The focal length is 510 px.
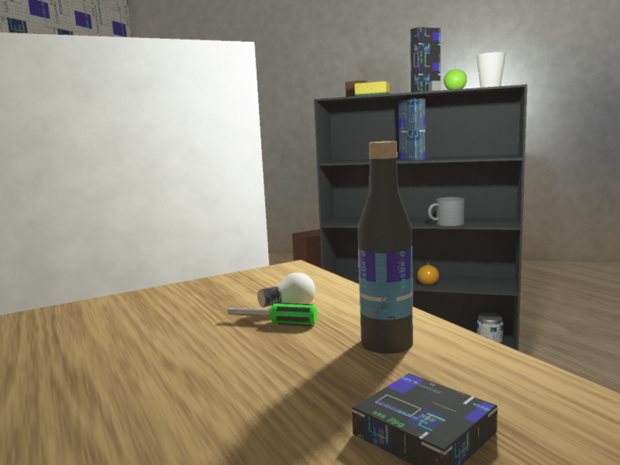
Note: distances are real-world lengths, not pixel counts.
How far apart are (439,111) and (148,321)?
1.324 m

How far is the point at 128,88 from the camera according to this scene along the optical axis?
3.190ft

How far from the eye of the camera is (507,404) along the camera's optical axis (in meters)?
0.455

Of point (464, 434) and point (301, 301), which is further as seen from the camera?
point (301, 301)

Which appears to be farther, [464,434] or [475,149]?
[475,149]

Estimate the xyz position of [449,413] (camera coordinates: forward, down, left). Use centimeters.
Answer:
(40.1, 14.2, -10.9)

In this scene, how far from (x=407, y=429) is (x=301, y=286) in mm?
339

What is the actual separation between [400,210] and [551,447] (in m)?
0.261

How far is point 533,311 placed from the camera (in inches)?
102.89

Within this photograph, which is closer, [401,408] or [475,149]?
[401,408]

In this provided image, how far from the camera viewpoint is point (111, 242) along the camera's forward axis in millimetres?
1000

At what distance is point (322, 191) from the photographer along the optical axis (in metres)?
1.767

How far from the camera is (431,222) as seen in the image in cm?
171.0

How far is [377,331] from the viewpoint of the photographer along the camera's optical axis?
56.7cm

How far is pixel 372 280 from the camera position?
1.829 feet

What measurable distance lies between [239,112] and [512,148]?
100.6cm

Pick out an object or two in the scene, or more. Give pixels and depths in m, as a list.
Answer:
- bottle (385, 258): 0.547 m
- screwdriver (283, 313): 0.657 m
- box (425, 421): 0.391 m
- bulb (288, 291): 0.701 m

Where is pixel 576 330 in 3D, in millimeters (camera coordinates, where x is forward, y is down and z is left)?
(2351, 450, -1225)
